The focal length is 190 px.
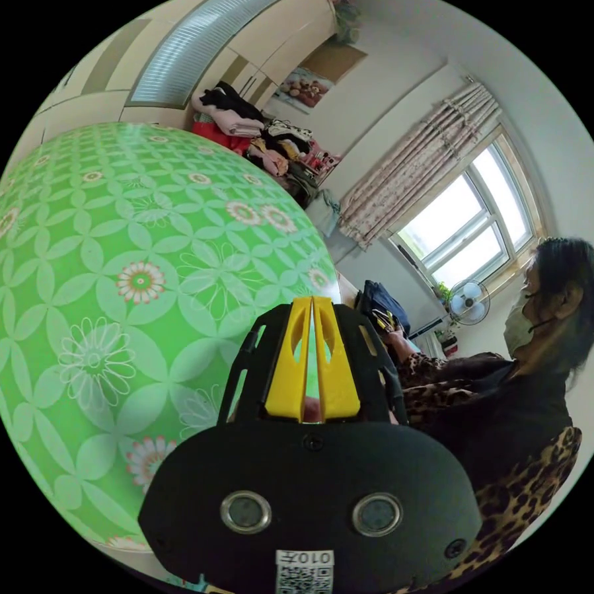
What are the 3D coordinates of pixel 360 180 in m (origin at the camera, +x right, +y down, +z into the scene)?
(0.780, -1.473, 1.971)

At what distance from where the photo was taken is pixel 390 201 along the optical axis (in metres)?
1.895

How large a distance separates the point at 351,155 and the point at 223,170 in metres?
2.063

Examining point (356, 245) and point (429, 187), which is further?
point (356, 245)

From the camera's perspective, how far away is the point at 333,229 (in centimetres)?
231.8

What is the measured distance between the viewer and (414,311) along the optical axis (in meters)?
2.760

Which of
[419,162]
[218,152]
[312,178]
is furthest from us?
[312,178]

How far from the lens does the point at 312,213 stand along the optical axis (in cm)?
202.5

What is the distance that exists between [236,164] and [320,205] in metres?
1.560

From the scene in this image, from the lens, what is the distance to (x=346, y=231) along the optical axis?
214.6cm

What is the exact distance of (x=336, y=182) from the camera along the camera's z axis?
2.097m

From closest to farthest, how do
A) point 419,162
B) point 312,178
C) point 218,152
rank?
point 218,152, point 419,162, point 312,178

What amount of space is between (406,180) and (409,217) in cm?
53.7

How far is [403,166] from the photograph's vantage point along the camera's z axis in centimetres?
155.2

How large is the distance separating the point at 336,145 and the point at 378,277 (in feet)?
6.550

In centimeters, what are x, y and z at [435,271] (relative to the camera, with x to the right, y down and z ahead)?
(235.3, -45.2, 259.2)

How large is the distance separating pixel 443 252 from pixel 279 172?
9.316ft

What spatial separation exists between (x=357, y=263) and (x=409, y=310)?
3.992 ft

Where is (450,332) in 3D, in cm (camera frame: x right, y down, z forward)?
(286.5, 64.4, 267.7)

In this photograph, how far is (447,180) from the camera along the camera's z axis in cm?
160.0

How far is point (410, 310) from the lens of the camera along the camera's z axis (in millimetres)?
2765

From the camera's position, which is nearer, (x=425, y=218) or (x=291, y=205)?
(x=291, y=205)
